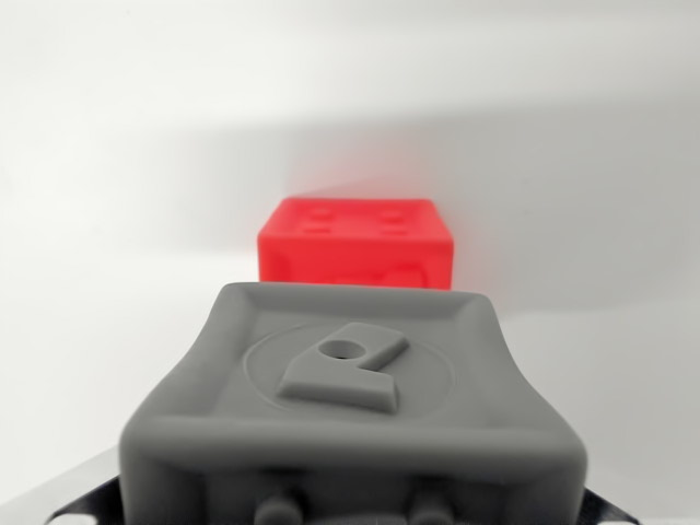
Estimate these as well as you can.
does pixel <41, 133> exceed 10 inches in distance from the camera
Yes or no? no
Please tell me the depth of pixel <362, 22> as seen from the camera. 7.2 inches
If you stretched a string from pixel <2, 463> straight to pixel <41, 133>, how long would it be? 5.6 inches
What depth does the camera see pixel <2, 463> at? 9.3 inches
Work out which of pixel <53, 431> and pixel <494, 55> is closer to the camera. pixel <494, 55>
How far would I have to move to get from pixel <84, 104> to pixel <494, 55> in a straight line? 5.5 inches
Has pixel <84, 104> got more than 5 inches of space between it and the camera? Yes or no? yes
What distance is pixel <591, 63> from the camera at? 7.3 inches
